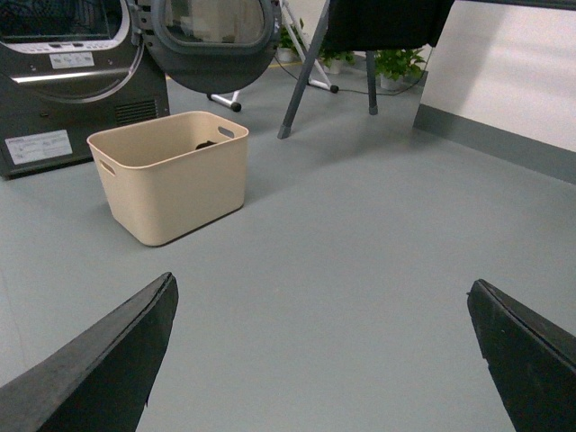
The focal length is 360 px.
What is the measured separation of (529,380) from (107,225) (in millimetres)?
1072

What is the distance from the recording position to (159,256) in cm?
89.6

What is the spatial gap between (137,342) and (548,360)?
3.41 inches

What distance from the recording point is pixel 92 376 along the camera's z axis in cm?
6.4

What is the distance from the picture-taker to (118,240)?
3.084 feet

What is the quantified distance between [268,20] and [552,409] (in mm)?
1570

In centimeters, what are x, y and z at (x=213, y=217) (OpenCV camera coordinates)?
(-21.2, -1.2, 103.0)

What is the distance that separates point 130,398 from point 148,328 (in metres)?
0.01

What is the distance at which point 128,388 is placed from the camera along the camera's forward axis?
77 mm

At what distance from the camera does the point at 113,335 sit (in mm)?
72

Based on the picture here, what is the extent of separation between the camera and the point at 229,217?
106.7 cm

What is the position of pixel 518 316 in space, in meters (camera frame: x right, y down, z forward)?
(0.053, 0.022, 0.081)

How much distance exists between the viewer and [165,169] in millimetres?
846

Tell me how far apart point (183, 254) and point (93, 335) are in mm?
872

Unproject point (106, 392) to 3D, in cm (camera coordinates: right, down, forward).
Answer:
(-3.5, 3.3, 6.9)

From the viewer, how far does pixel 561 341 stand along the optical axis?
7.4 cm

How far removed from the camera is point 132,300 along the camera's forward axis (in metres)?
0.09
